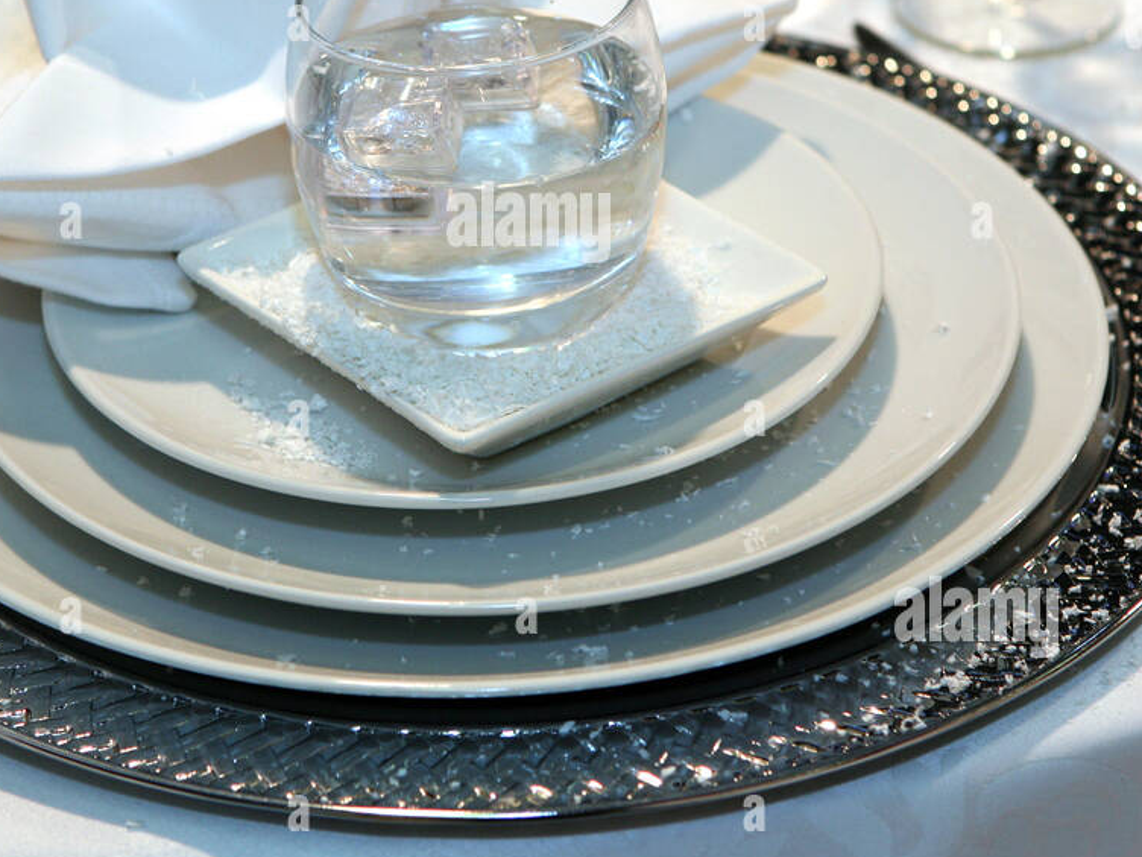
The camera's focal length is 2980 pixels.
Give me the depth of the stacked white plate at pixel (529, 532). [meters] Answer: The depth is 0.615 meters.
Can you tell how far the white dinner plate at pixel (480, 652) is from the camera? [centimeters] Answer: Around 59.7 centimeters.
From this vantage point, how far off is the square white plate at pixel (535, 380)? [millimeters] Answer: The square white plate at pixel (535, 380) sits about 612 millimeters away.
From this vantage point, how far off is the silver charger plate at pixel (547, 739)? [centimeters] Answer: That's 58.6 centimeters.
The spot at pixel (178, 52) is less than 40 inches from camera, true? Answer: Yes
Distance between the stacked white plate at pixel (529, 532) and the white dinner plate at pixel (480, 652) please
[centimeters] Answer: It comes to 3.1 centimeters.
